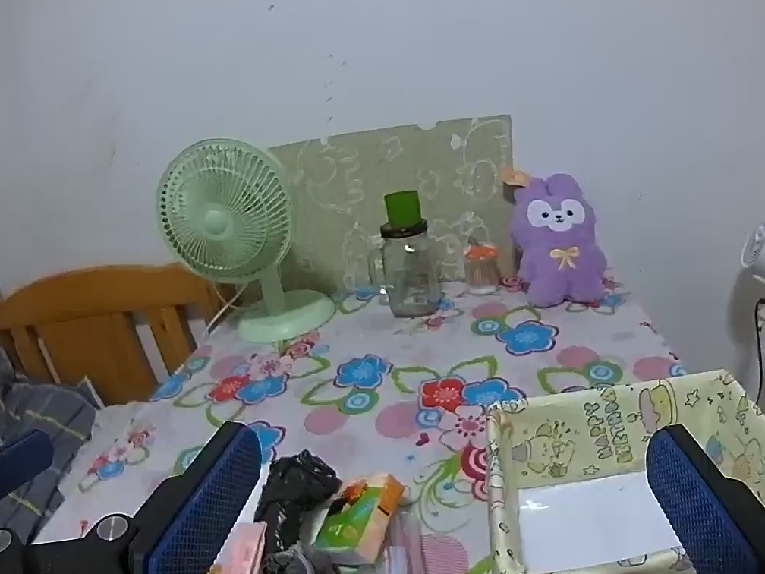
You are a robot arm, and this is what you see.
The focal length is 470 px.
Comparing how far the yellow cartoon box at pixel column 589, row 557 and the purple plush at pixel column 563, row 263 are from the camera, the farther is the purple plush.
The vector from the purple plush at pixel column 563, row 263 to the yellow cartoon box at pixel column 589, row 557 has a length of 46 cm.
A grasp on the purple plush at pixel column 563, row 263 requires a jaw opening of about 12 cm.
